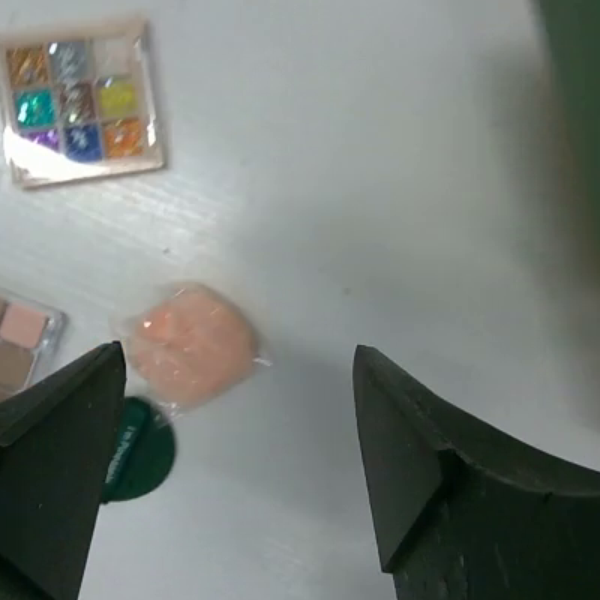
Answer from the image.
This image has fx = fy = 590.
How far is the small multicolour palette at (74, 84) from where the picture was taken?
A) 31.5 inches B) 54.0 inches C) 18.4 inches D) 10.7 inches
D) 10.7 inches
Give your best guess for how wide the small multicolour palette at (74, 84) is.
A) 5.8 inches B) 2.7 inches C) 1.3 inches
B) 2.7 inches
